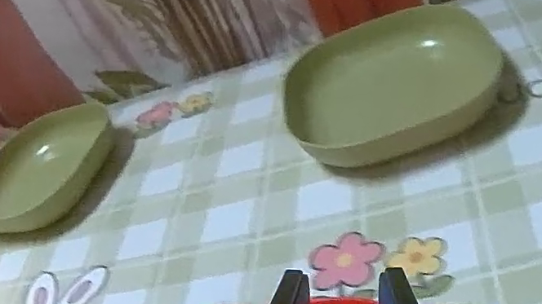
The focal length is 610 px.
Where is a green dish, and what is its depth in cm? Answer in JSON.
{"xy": [398, 83], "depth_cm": 43.3}
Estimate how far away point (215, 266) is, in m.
0.361
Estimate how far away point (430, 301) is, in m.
0.290
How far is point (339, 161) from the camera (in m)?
0.376
